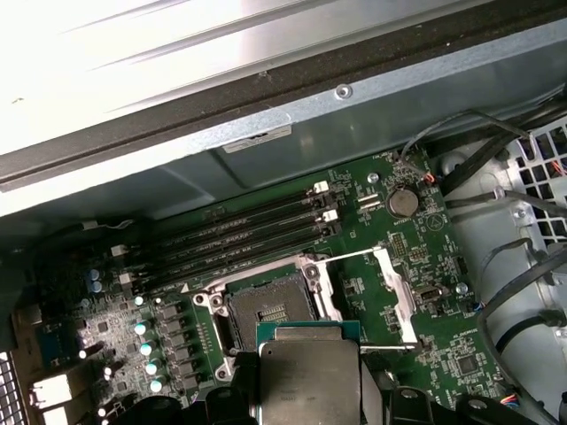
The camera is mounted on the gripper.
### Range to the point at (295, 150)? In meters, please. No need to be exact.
approximately 0.19 meters

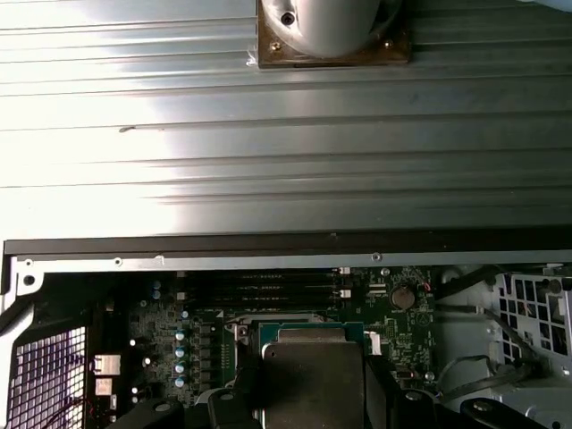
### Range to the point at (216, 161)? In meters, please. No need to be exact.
approximately 0.38 meters

